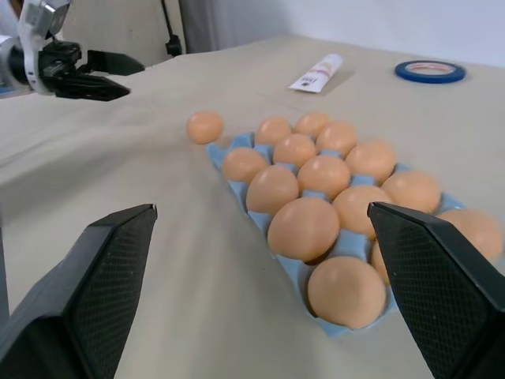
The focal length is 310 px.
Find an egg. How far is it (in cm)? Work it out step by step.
Position in the image: (346, 291)
Endpoints: (308, 280), (385, 302)
Span in pixels = √((385 - 308)² + (302 - 280)²) = 80 px
Physical span ≈ 4.2 cm
Depth = focal length × physical span / span in pixels = 310 × 4.2 / 80 = 16.3 cm
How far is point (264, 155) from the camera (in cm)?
31.0
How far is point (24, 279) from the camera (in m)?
0.24
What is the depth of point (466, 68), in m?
0.59
